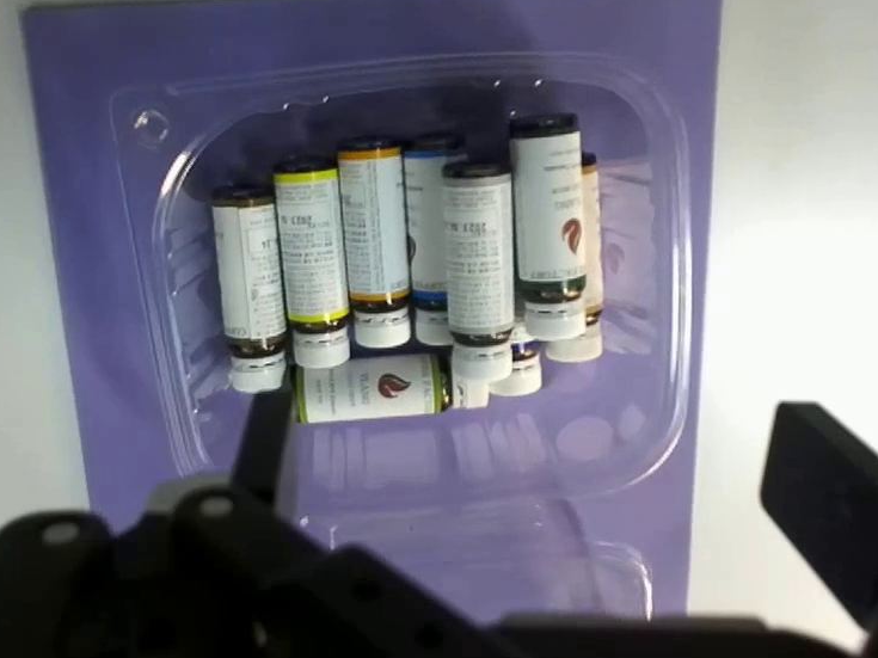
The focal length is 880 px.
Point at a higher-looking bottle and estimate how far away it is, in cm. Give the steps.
Position in the image: (544, 135)
Edge pixels: (546, 115), (556, 339)
Span in the image = √((556 - 546)² + (339 - 115)²) = 224 px
Actual span ≈ 7.9 cm
Depth = focal length · actual span / span in the image = 880 · 7.9 / 224 = 31.0 cm
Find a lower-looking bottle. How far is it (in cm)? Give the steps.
Position in the image: (395, 386)
Edge pixels: (388, 356), (393, 417)
Span in the image = √((393 - 388)² + (417 - 356)²) = 61 px
Actual span ≈ 2.4 cm
Depth = focal length · actual span / span in the image = 880 · 2.4 / 61 = 34.6 cm
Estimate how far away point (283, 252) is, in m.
0.326
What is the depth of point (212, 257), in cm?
34.7
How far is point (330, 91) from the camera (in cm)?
33.2
